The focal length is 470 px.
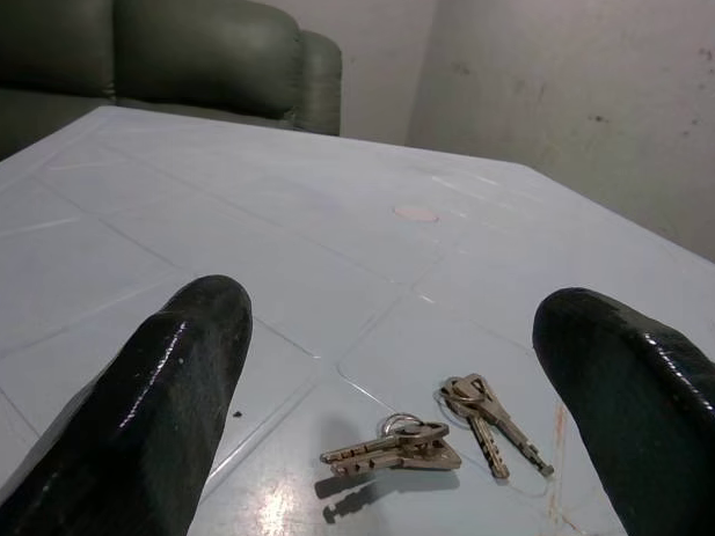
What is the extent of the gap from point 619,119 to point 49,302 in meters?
1.115

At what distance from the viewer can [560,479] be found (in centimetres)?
19.5

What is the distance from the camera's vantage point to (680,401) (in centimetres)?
6.3

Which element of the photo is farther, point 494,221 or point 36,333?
point 494,221

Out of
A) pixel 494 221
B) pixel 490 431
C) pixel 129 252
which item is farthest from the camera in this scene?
pixel 494 221

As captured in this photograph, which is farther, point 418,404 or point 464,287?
point 464,287

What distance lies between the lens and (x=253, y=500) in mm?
162

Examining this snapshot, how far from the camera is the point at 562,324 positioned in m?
0.095

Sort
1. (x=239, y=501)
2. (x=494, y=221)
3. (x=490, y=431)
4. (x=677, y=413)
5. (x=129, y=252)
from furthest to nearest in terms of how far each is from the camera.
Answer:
1. (x=494, y=221)
2. (x=129, y=252)
3. (x=490, y=431)
4. (x=239, y=501)
5. (x=677, y=413)

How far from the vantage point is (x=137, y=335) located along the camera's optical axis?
7.2 cm

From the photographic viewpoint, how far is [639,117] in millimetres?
971

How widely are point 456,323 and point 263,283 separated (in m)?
0.127

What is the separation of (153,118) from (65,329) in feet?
1.946

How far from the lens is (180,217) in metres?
0.384

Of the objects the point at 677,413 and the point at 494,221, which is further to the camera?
the point at 494,221

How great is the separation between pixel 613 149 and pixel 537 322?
109.3cm

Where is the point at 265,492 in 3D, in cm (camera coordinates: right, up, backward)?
(-3.2, -7.9, -16.6)

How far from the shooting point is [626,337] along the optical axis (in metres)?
0.075

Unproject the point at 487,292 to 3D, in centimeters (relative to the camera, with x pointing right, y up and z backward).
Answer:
(9.9, -1.8, -35.7)

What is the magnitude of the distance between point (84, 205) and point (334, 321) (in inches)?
9.24

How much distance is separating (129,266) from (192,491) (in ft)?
0.820

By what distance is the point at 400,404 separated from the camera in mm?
219

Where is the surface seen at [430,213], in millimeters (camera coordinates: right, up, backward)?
(82, 61, -525)
